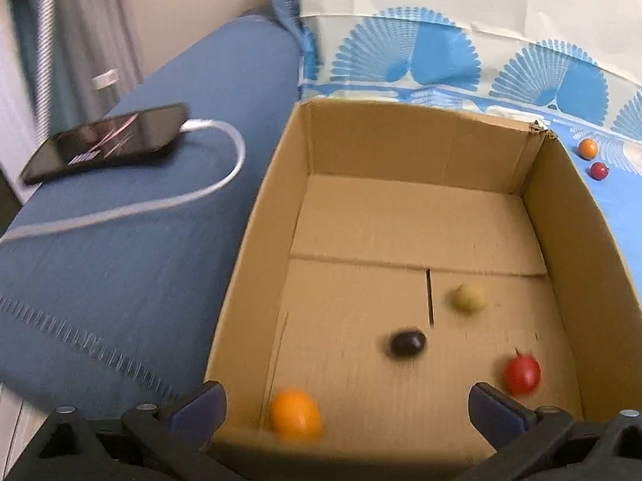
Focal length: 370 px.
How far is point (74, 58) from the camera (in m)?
0.47
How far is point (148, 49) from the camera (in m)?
0.71
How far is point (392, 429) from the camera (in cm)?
26.4
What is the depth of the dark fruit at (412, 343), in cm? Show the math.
Real span ≈ 2.8 cm
Opposite edges: (390, 343), (426, 343)
Apparent span = 426 - 390 = 36 px
Distance from the camera = focal length * real span / apparent span = 370 * 2.8 / 36 = 28.8 cm
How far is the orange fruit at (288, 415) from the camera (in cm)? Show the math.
Real span ≈ 3.5 cm
Opposite edges: (269, 418), (320, 411)
Apparent span = sqrt((320 - 269)^2 + (418 - 411)^2) = 51 px
Distance from the camera = focal length * real span / apparent span = 370 * 3.5 / 51 = 25.4 cm
